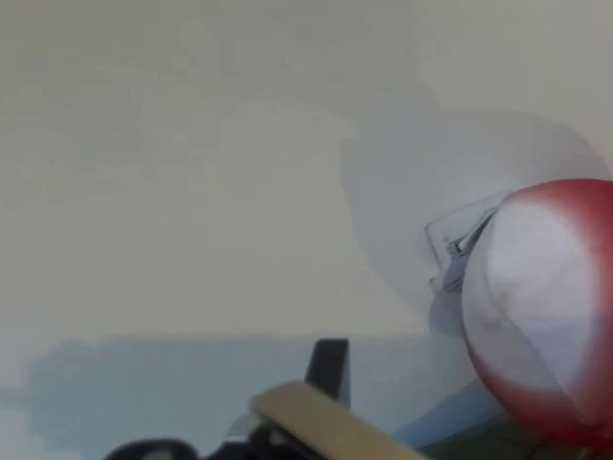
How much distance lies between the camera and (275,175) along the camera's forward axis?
23.9cm

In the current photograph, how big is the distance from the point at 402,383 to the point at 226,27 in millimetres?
137

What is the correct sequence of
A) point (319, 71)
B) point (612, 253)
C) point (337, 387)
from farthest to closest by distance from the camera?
point (319, 71) > point (612, 253) > point (337, 387)

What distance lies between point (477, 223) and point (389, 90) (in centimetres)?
5.3

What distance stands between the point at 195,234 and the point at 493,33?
118mm

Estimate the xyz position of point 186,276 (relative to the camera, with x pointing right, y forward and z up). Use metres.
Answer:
(-0.041, 0.255, -0.017)

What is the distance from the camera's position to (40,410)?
0.28 meters

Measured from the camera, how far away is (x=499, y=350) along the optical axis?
19.3 centimetres

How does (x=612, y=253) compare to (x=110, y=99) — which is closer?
(x=612, y=253)

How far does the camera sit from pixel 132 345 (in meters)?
0.27

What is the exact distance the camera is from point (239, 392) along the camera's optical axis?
10.58 inches

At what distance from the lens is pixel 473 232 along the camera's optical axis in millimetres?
236

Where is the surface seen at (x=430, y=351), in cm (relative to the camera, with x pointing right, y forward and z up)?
(4.5, 25.5, -4.5)

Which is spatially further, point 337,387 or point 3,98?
point 3,98

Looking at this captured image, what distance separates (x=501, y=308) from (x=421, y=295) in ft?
0.18

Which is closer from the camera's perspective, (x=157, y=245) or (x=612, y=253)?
(x=612, y=253)

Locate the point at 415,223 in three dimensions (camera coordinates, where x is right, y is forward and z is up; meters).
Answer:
(0.037, 0.239, 0.002)

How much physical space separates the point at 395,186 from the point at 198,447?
130 mm

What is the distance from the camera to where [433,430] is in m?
0.27

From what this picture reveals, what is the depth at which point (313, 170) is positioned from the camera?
0.24 metres

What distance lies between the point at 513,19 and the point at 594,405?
0.12m

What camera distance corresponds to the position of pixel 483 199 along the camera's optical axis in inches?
9.18

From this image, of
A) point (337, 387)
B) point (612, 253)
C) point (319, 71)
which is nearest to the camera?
point (337, 387)
